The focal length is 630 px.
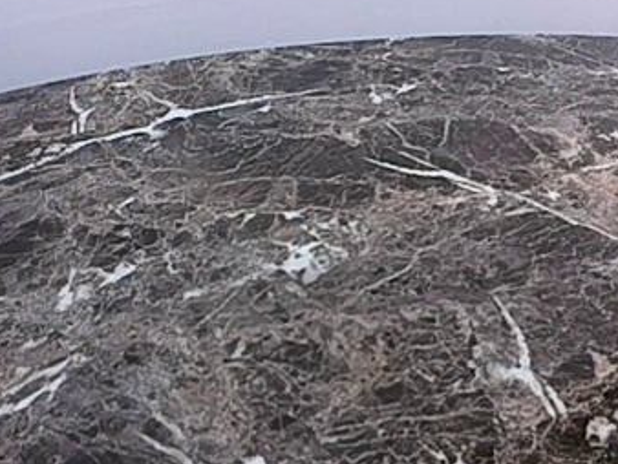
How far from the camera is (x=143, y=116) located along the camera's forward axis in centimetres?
41.1

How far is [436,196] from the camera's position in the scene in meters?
0.351

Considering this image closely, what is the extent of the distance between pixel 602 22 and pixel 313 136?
15.68 inches

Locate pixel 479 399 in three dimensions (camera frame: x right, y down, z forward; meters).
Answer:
(0.071, 0.069, 0.249)

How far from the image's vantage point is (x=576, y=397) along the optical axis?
0.248 meters

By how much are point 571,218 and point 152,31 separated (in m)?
0.347

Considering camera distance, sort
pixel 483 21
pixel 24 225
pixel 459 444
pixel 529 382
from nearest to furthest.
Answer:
pixel 459 444 → pixel 529 382 → pixel 24 225 → pixel 483 21

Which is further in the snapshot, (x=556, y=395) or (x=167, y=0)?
(x=167, y=0)

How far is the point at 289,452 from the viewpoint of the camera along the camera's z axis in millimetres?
230

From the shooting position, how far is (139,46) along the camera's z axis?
487mm

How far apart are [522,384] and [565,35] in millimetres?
421

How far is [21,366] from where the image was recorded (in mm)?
256

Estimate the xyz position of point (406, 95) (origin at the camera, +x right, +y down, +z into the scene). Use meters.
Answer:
(0.069, -0.097, 0.437)

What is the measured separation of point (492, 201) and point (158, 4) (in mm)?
303

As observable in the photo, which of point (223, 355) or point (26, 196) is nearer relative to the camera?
point (223, 355)

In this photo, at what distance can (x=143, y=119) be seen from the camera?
1.340 feet

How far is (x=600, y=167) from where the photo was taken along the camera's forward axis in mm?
382

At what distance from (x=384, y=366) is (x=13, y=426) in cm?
16.0

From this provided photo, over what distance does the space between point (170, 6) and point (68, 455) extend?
1.204 ft

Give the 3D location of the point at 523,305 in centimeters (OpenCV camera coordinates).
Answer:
(10.3, 3.5, 28.9)

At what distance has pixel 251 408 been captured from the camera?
24.4cm

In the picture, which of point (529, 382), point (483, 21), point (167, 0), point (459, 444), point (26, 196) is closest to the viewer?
point (459, 444)

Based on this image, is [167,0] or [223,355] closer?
[223,355]
